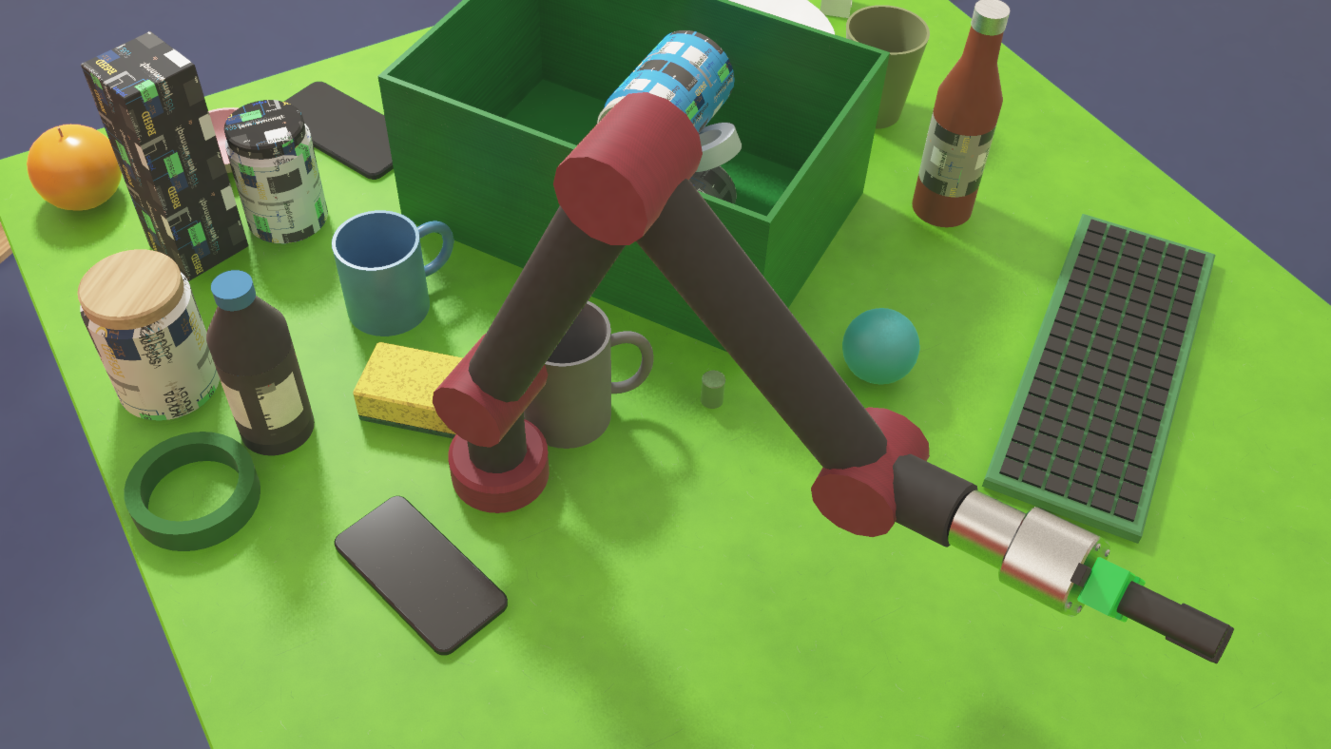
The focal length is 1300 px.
the jar at (276, 171) measured length: 5.2 in
the mug at (584, 383) compared to the phone at (345, 128), nearer: the mug
width across the roll of tape at (206, 525): 3.9 in
Distance (the jar at (276, 171), the phone at (345, 128)): 7.4 in
the jar at (276, 171) depth from viewpoint: 46.2 in
the roll of tape at (206, 525) depth (from camera): 39.8 in
